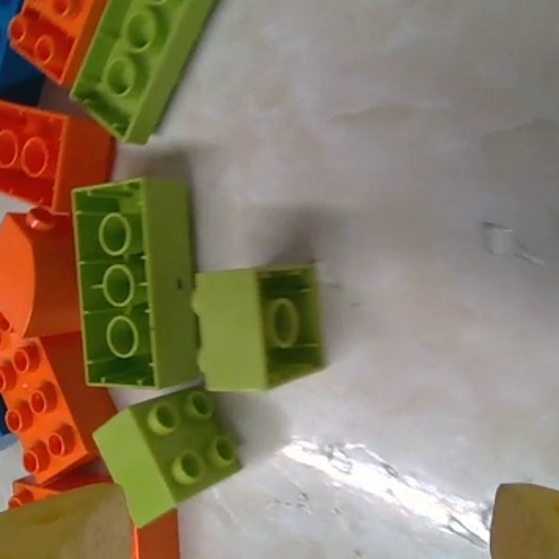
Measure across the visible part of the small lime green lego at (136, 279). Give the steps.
Physical size ≈ 6.3 cm
Endpoints: (129, 180), (144, 387)
Size in pixels = sqrt((144 - 129)^2 + (387 - 180)^2) = 208 px
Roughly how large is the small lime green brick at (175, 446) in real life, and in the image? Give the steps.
Physical size ≈ 3.7 cm
Endpoints: (112, 478), (221, 423)
Size in pixels = sqrt((221 - 112)^2 + (478 - 423)^2) = 122 px
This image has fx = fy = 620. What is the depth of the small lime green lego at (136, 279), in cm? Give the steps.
Depth = focal length * physical size / size in pixels = 620 * 6.3 / 208 = 18.8 cm
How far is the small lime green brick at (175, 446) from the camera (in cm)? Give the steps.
Depth = focal length * physical size / size in pixels = 620 * 3.7 / 122 = 18.8 cm
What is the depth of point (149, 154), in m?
0.210
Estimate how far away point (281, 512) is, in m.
0.192
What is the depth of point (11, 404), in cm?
22.5
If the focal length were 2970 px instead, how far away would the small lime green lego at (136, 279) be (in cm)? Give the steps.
Depth = focal length * physical size / size in pixels = 2970 * 6.3 / 208 = 90.0 cm
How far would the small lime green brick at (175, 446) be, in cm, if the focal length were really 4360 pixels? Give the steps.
Depth = focal length * physical size / size in pixels = 4360 * 3.7 / 122 = 132.2 cm
